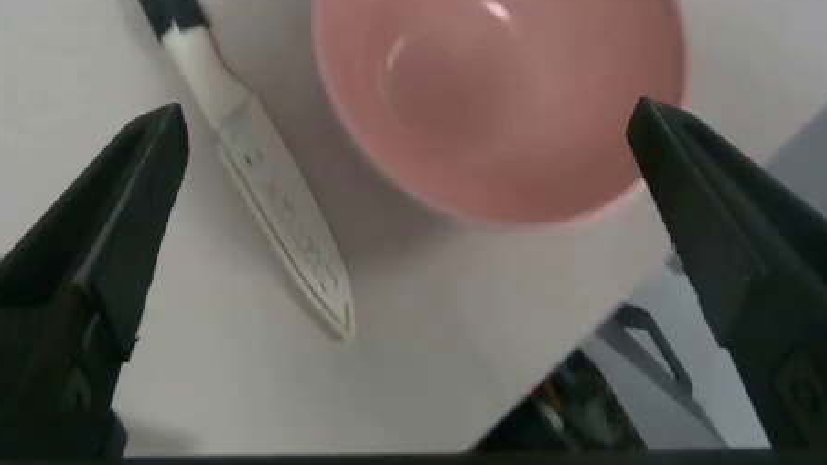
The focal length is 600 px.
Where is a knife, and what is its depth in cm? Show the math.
Location: (242, 141)
Opposite edges: (216, 145), (267, 116)
Size in the image = √((267 − 216)² + (145 − 116)²) = 59 px
Actual size ≈ 2.6 cm
Depth = focal length × actual size / size in the image = 600 × 2.6 / 59 = 26.4 cm
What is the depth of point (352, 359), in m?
0.256
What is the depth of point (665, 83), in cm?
23.3
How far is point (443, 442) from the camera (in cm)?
25.6
